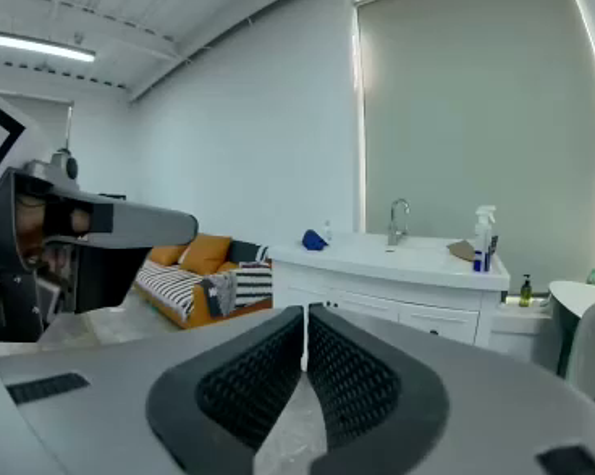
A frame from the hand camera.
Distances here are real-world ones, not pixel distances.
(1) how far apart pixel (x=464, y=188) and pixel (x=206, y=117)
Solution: 2.46 m.
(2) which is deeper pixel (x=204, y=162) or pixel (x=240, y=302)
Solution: Pixel (x=204, y=162).
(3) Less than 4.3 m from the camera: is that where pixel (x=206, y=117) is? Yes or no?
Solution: Yes.
